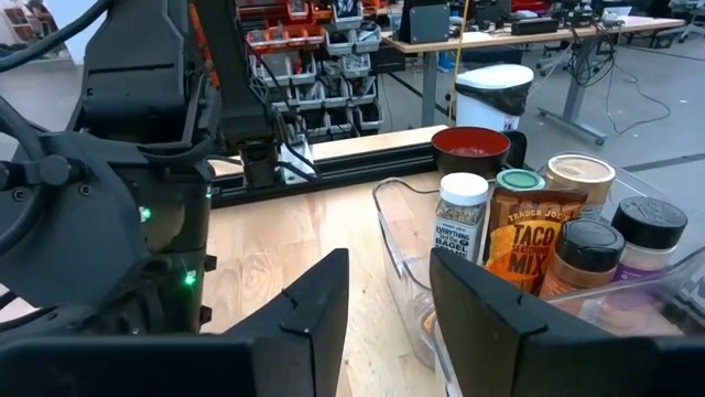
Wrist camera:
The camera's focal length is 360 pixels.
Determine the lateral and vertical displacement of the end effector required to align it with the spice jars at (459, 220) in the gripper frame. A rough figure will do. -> right: 9 cm, down: 8 cm
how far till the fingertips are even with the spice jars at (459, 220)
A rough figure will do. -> 22 cm
